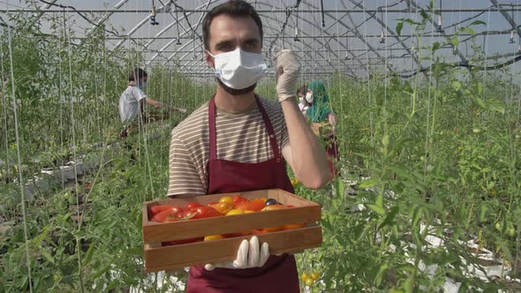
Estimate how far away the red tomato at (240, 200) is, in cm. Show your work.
Edges: (234, 203), (246, 198)
True size ≈ 4.5 cm
Apparent size = √((246 - 234)² + (203 - 198)²) = 13 px
Focal length ≈ 390 px
Depth = focal length × true size / apparent size = 390 × 4.5 / 13 = 135.0 cm
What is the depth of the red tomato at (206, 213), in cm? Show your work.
Edges: (190, 217), (223, 214)
True size ≈ 9.4 cm
Apparent size = √((223 - 190)² + (217 - 214)²) = 33 px
Depth = focal length × true size / apparent size = 390 × 9.4 / 33 = 111.1 cm
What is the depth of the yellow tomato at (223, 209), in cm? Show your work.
Edges: (212, 204), (229, 210)
True size ≈ 5.7 cm
Apparent size = √((229 - 212)² + (210 - 204)²) = 18 px
Depth = focal length × true size / apparent size = 390 × 5.7 / 18 = 123.5 cm
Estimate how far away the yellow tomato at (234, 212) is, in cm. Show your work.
Edges: (226, 213), (244, 212)
True size ≈ 5.3 cm
Apparent size = √((244 - 226)² + (213 - 212)²) = 18 px
Depth = focal length × true size / apparent size = 390 × 5.3 / 18 = 114.8 cm
